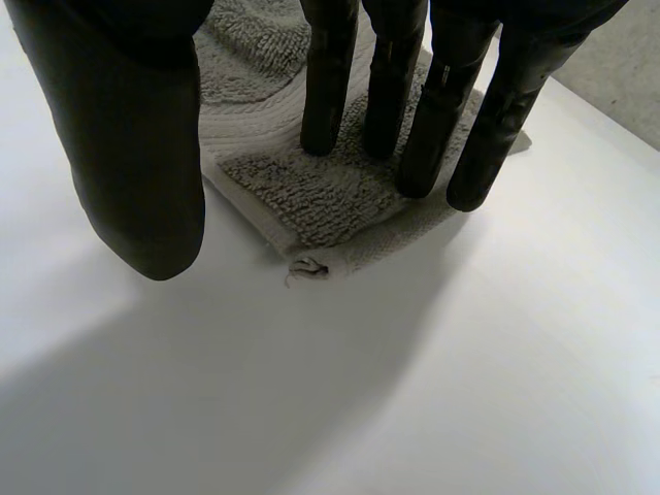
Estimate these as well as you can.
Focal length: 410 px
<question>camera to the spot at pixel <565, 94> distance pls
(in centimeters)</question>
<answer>54.9 centimeters</answer>
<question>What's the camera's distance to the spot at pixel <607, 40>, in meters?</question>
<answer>0.535 meters</answer>
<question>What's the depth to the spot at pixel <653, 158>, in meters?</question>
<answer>0.500 meters</answer>
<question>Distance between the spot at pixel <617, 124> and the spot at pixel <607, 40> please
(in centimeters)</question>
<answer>11.0 centimeters</answer>
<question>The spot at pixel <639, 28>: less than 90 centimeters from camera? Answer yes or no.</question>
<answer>Yes</answer>
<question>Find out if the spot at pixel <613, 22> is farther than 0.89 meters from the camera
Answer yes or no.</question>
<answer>No</answer>
